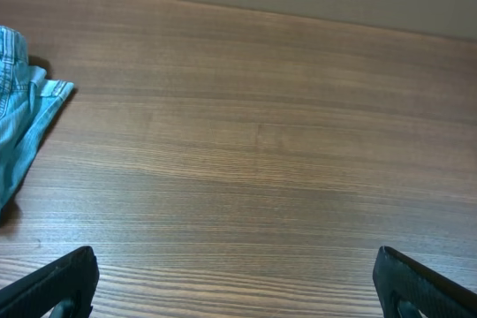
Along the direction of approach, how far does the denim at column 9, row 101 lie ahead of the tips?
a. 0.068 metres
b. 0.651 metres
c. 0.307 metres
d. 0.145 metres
c
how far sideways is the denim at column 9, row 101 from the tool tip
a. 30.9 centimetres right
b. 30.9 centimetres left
b
